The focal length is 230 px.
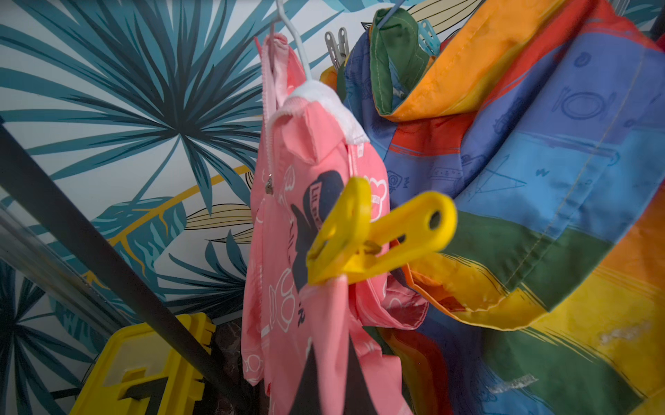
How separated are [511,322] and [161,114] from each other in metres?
0.498

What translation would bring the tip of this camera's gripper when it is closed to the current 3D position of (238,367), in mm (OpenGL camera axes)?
(-207, -286, -422)

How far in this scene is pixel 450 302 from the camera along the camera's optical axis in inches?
7.58

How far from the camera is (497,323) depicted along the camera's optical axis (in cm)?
16.5

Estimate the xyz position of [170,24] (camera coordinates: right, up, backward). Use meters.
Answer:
(-0.224, 0.237, -0.323)

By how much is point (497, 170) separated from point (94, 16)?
1.574 feet

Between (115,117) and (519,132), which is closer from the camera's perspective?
(519,132)

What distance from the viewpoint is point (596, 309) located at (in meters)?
0.151

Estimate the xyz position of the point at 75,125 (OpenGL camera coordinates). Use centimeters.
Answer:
(-38.0, 11.3, -34.4)

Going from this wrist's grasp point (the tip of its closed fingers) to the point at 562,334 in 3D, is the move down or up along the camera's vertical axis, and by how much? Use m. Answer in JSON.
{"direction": "down", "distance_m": 0.034}

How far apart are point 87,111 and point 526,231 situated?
0.539 m

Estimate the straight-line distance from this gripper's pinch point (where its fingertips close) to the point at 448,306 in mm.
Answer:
135

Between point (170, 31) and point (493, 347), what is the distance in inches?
20.21

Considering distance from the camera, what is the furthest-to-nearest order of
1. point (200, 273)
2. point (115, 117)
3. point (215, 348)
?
point (200, 273) → point (215, 348) → point (115, 117)

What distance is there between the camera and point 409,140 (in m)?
0.206

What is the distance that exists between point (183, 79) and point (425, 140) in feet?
1.223

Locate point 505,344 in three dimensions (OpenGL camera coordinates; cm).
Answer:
(13.8, -10.3, -18.5)

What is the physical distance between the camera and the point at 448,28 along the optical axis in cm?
44.9

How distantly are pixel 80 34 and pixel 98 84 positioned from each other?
5.6 cm

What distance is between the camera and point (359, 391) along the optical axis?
0.208 feet

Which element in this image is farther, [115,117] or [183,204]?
[183,204]

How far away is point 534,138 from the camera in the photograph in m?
0.135

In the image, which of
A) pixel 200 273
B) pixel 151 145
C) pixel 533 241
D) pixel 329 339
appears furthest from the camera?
pixel 200 273

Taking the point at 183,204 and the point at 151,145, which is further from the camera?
the point at 183,204

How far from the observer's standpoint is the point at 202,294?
592mm

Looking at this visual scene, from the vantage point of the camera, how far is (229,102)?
1.293 ft

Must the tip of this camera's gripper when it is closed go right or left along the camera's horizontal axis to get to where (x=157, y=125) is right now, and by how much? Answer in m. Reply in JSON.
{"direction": "left", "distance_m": 0.284}
